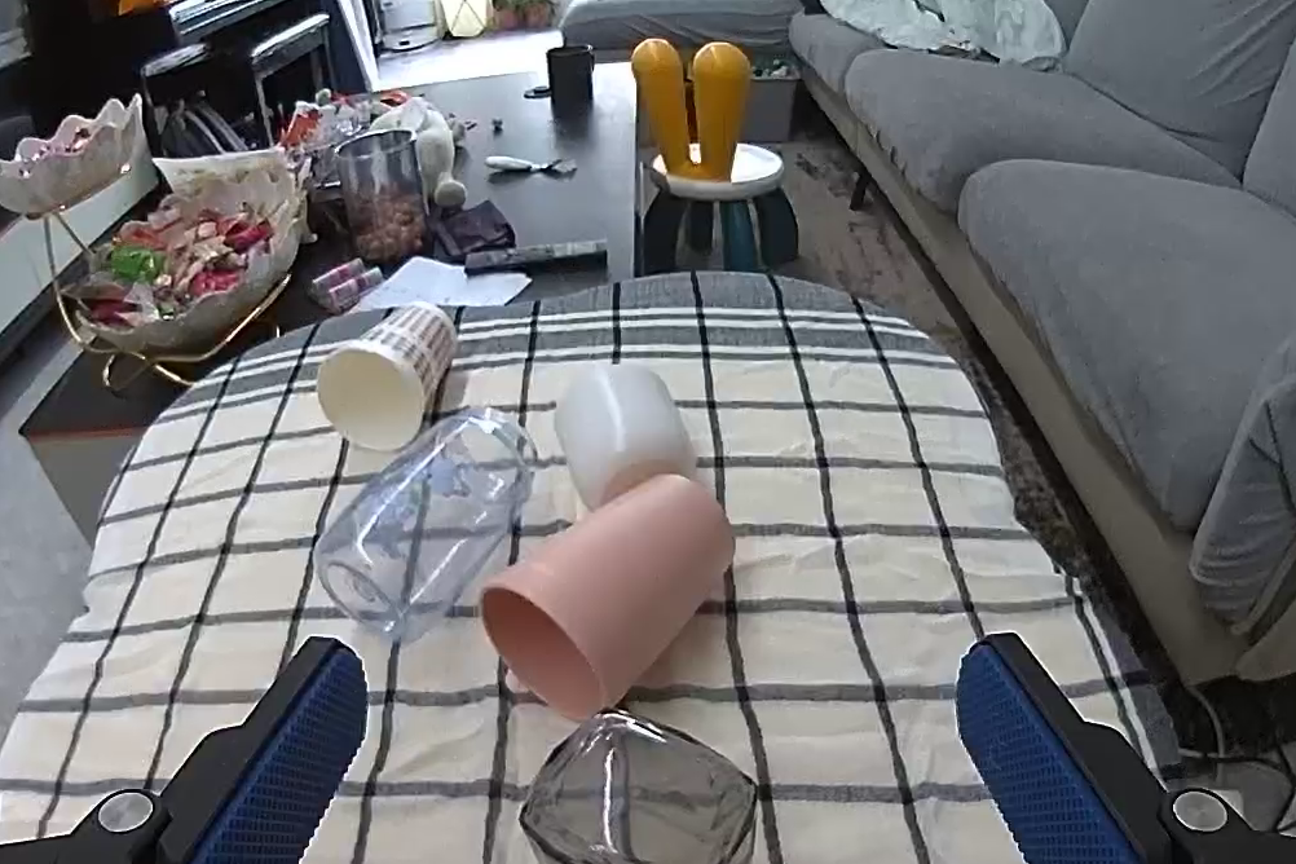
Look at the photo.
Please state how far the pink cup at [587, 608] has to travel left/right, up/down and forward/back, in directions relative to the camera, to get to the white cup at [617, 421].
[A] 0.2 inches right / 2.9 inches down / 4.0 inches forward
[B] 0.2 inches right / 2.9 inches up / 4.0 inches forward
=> B
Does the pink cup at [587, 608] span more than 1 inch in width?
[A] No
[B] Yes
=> B
